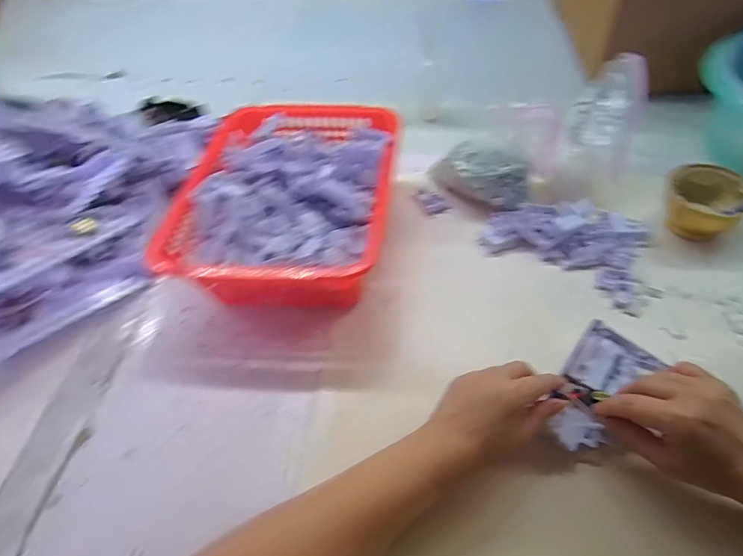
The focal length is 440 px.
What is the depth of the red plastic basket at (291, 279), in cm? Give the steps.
Edge pixels: (150, 239), (384, 239)
Physical span: about 28.0 cm
Span in the image = 384 - 150 = 234 px
Distance = focal length * physical span / span in the image = 440 * 28.0 / 234 = 52.6 cm
